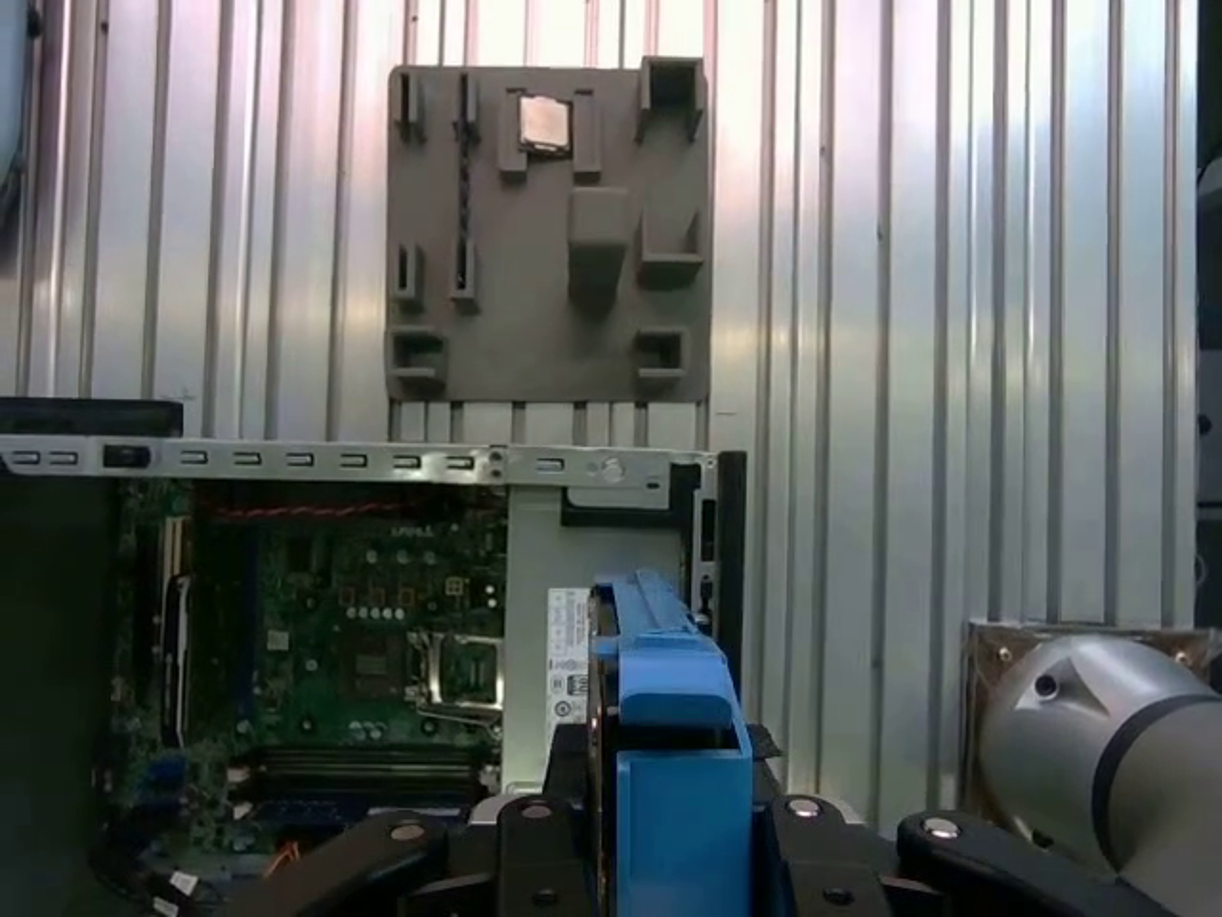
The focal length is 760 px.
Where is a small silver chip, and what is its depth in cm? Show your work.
Position in the image: (541, 115)
Opposite edges: (545, 96), (545, 153)
Size in pixels = 153 - 96 = 57 px
True size ≈ 3.7 cm
Depth = focal length × true size / size in pixels = 760 × 3.7 / 57 = 49.3 cm
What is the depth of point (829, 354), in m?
0.500
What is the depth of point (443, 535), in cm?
47.0
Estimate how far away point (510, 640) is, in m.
0.331
